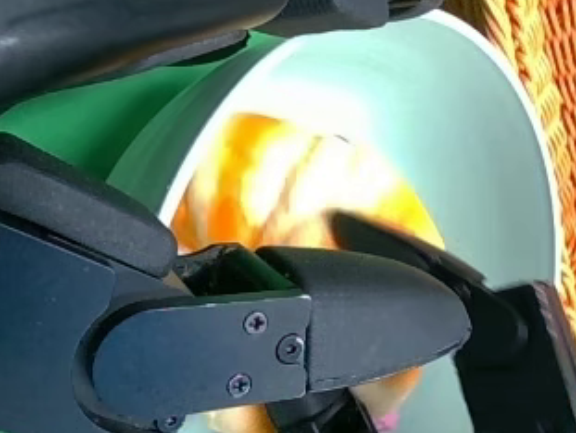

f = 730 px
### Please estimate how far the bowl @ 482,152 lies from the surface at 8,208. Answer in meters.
0.231 meters.

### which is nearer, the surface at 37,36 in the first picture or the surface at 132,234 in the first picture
The surface at 37,36 in the first picture.

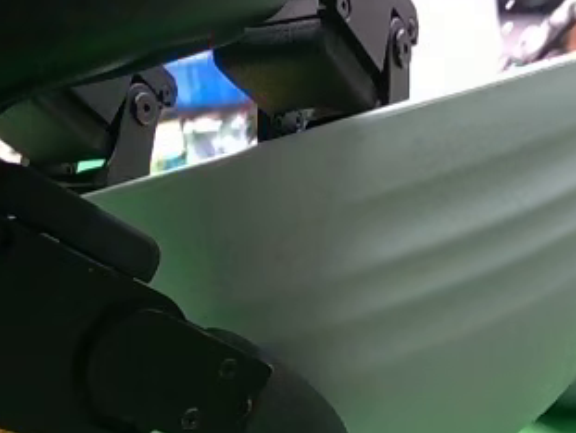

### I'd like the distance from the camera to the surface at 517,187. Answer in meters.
0.122 meters.

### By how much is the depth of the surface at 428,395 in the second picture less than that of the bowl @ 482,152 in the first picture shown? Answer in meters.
0.159 meters.

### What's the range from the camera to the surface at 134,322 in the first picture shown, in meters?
0.091 meters.

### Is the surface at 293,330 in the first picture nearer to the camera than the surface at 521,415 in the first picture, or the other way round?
The surface at 293,330 in the first picture.

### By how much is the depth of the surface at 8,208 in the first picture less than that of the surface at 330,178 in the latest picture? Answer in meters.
0.022 meters.

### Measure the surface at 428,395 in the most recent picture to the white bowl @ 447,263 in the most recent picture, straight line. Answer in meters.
0.026 meters.

